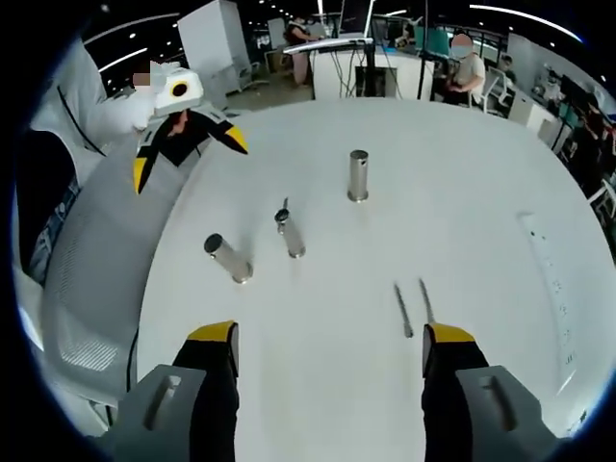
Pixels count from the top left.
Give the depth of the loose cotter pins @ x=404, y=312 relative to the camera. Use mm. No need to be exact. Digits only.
167
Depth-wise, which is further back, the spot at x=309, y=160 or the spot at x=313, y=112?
spot at x=313, y=112
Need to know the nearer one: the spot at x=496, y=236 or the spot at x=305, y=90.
spot at x=496, y=236
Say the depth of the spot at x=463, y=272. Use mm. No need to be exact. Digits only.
178
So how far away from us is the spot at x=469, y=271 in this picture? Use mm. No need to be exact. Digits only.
177
